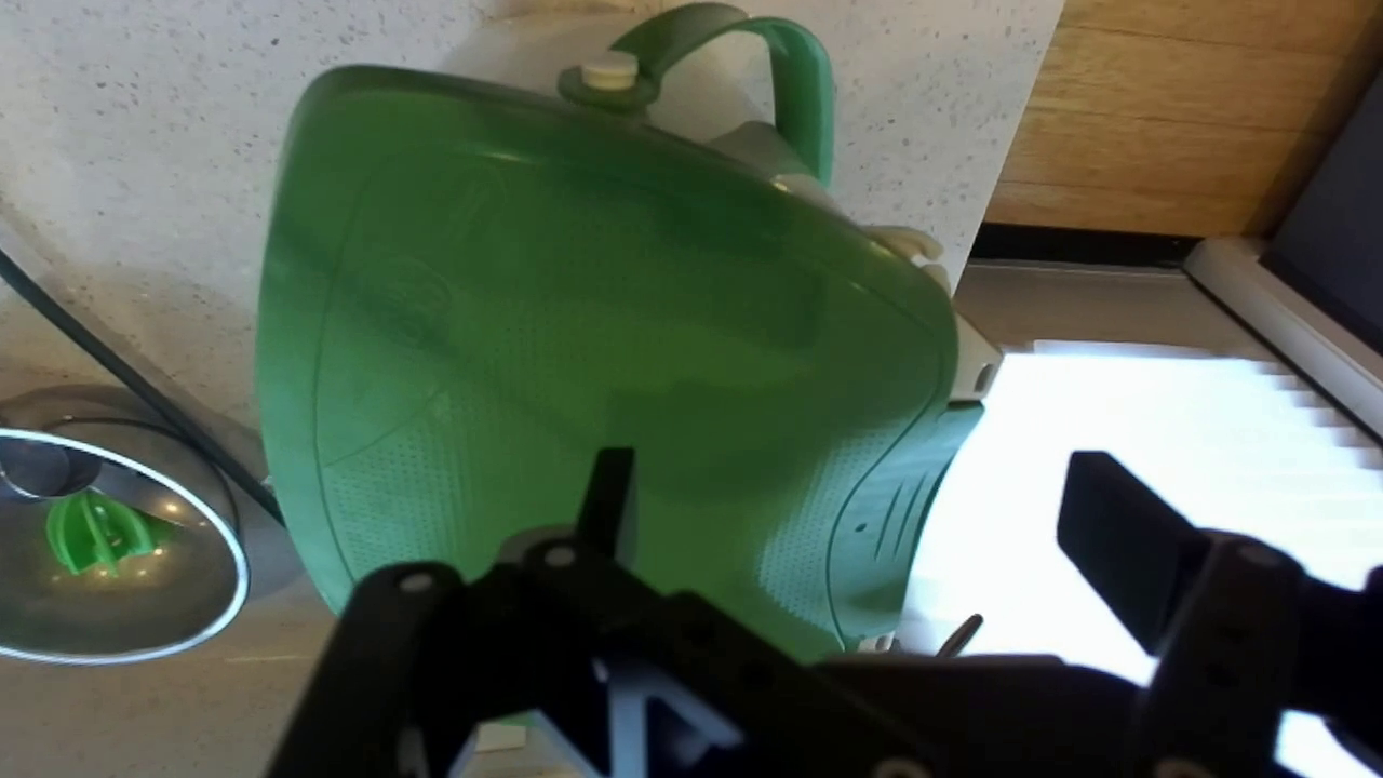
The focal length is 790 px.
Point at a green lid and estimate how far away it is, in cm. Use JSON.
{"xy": [554, 293], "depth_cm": 19.8}
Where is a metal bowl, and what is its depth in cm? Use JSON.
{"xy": [93, 617], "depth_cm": 49.5}
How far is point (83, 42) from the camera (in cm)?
35.0
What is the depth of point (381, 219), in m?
0.188
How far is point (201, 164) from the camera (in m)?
0.390
